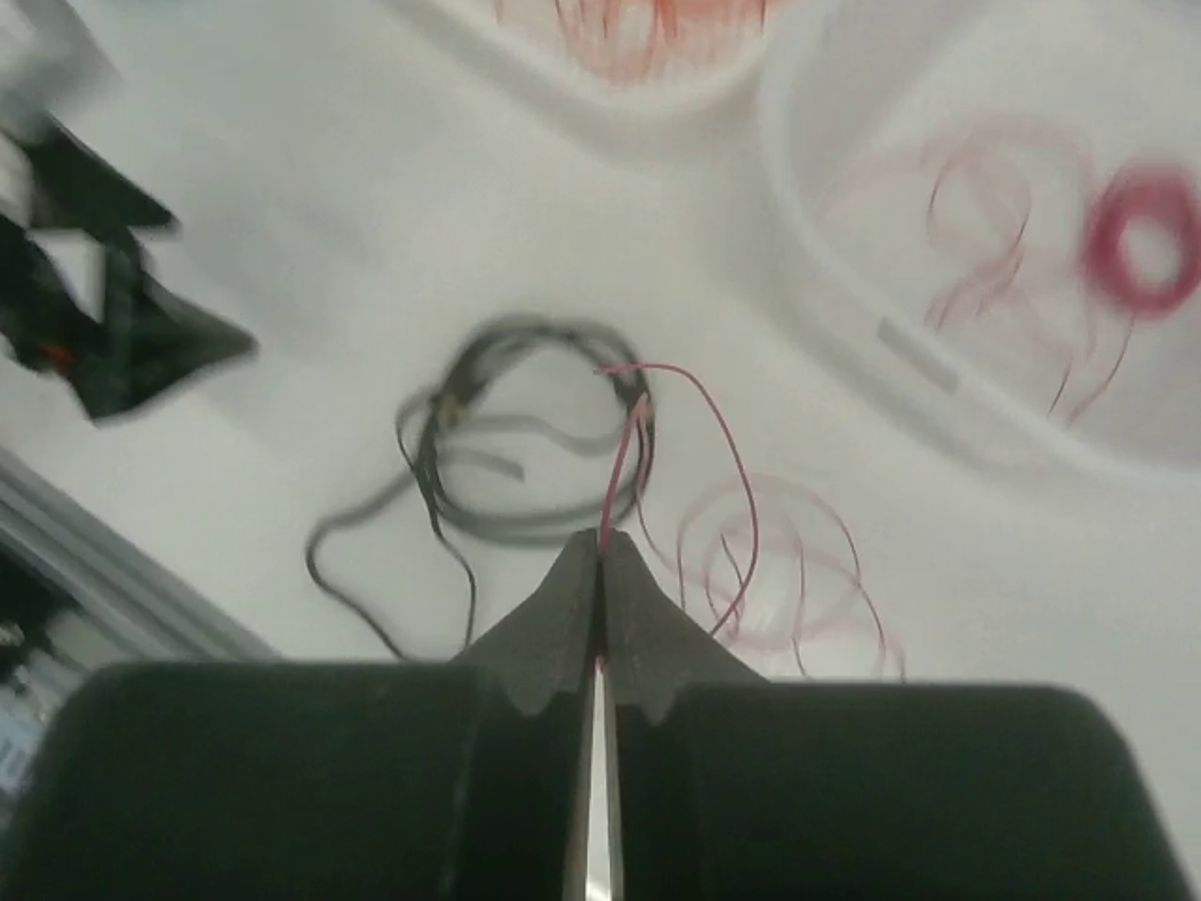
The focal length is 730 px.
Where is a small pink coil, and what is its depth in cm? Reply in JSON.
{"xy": [1140, 226], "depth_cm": 43.9}
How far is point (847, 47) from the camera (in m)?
0.354
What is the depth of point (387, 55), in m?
0.507
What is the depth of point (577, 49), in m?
0.488
